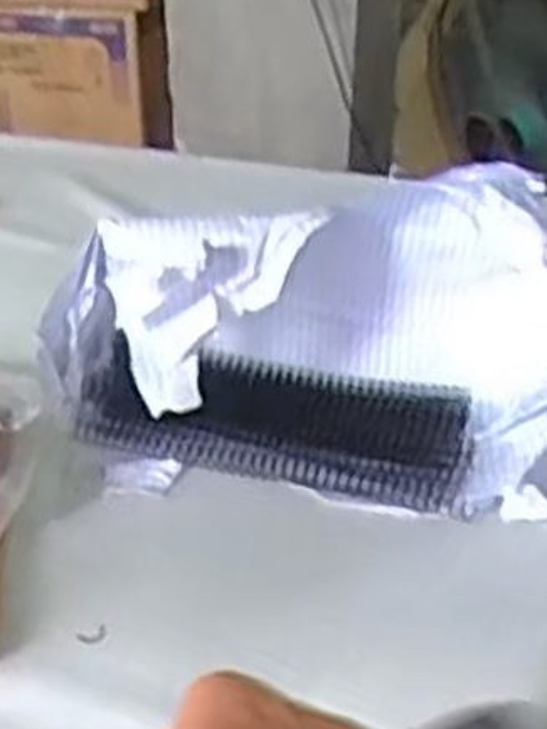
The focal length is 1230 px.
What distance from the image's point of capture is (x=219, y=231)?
2.173 ft

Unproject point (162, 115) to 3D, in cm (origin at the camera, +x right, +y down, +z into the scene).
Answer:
(-15.4, -33.8, 171.6)

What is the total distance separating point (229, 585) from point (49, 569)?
0.090 metres

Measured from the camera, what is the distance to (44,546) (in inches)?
24.13

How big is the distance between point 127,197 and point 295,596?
511 millimetres

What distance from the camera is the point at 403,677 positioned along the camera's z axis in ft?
1.795

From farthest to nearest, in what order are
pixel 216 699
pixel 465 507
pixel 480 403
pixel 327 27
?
pixel 327 27, pixel 480 403, pixel 465 507, pixel 216 699

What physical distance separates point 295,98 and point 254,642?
1.073 m

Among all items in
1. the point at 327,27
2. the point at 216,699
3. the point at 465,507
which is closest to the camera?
the point at 216,699

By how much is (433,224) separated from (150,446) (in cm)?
20.1

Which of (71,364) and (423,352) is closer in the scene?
(71,364)

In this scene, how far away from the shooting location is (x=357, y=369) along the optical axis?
0.751 meters

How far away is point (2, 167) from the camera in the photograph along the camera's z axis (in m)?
1.015

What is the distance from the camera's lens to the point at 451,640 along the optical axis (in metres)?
0.562

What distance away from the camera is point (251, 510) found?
0.639 meters

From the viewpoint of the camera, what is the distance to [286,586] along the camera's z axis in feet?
1.926

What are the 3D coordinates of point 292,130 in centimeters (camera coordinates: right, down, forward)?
(2.0, -28.6, 156.2)

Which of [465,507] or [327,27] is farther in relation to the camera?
[327,27]

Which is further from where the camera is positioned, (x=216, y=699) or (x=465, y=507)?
(x=465, y=507)

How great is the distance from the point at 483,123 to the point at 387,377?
917mm

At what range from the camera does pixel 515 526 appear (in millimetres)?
627

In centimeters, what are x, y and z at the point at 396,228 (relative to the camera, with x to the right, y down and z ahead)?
(6.8, -7.5, 71.1)

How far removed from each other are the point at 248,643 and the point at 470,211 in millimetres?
263
